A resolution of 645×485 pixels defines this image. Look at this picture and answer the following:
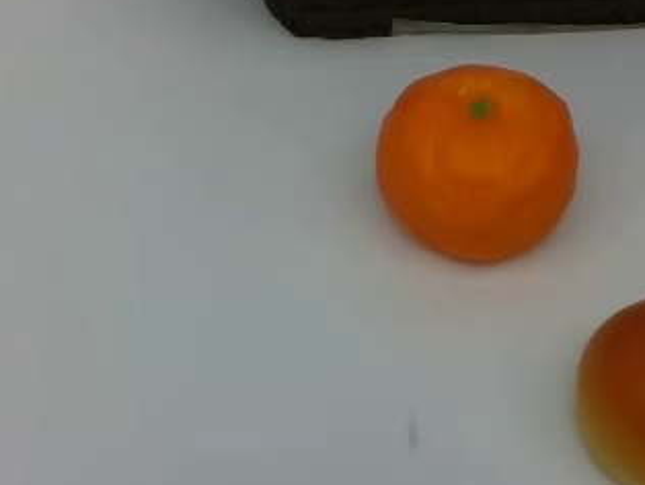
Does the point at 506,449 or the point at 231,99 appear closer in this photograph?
the point at 506,449

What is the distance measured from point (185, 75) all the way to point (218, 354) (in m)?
0.132

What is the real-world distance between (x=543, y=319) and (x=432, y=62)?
128mm

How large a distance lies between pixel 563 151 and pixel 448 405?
95mm

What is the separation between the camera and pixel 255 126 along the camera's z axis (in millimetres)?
476

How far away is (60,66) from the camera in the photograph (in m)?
0.493

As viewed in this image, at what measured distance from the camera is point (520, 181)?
41.0 centimetres

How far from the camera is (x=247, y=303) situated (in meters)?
0.424

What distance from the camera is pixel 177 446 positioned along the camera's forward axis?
38.9 centimetres

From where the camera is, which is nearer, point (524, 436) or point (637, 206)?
point (524, 436)

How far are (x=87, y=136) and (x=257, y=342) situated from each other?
0.114m

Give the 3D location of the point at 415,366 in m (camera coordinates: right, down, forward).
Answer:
(0.031, 0.041, 0.409)

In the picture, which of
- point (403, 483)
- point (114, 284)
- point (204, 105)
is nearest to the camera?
point (403, 483)

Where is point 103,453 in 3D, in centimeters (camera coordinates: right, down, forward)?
(-6.8, 6.6, 38.7)

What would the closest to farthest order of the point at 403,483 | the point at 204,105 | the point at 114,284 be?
the point at 403,483
the point at 114,284
the point at 204,105

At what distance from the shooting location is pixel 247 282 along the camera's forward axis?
42.9cm

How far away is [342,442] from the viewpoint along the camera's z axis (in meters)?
0.391

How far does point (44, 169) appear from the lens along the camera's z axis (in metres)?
0.460

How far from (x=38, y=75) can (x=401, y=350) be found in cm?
18.7

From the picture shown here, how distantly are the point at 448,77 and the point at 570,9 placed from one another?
0.289 ft

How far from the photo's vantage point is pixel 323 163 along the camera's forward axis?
0.464 m

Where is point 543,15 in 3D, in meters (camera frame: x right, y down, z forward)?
(0.088, -0.091, 0.500)

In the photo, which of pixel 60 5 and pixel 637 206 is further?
pixel 60 5
